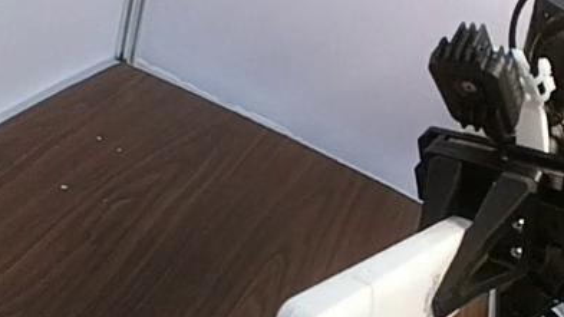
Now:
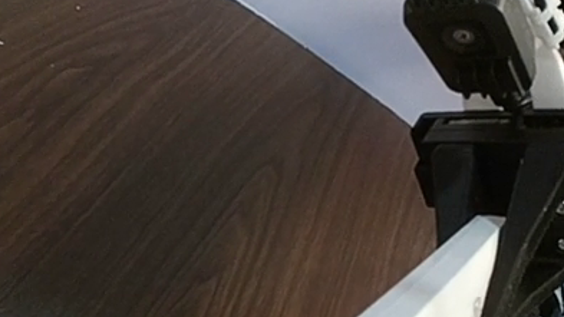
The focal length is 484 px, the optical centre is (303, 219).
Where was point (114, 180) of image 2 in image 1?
[158, 279]
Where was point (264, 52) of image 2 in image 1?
[275, 159]
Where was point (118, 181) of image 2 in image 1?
[162, 280]
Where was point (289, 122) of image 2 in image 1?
[296, 216]
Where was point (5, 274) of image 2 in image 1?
out of view
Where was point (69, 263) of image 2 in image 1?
out of view
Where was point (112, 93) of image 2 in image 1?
[153, 215]
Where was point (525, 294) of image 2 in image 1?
moved
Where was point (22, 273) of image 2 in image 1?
out of view
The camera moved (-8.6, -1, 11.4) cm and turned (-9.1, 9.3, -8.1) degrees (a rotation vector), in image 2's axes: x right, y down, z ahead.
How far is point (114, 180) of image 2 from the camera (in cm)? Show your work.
In image 1: (158, 279)
Lens distortion: too large to triangulate
Depth by eye ≈ 32.9 cm
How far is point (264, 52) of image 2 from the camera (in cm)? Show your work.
In image 1: (275, 159)
Lens distortion: too large to triangulate
Depth by eye ≈ 55.0 cm
